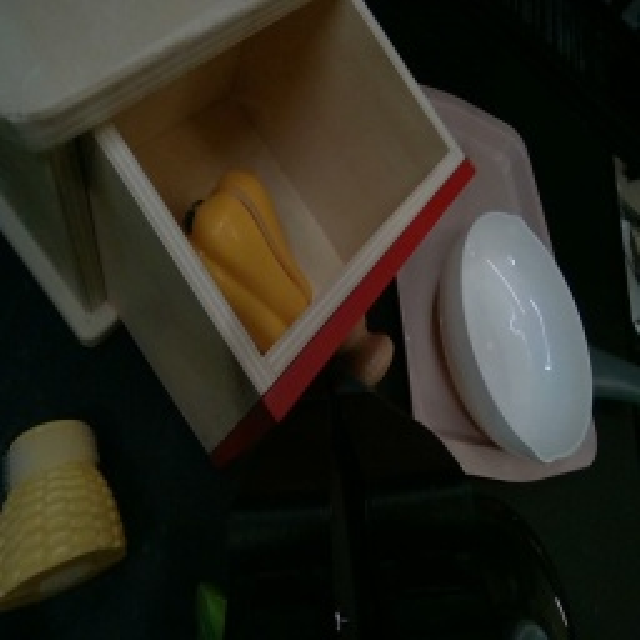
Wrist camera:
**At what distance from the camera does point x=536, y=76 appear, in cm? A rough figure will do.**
41 cm.

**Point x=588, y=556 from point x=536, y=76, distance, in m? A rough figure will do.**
0.35 m.

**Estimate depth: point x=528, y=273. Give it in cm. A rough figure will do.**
28 cm.

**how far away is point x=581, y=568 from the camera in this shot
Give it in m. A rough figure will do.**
0.26 m.

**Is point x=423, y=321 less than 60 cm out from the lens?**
Yes.

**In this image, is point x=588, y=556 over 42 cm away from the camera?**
No.

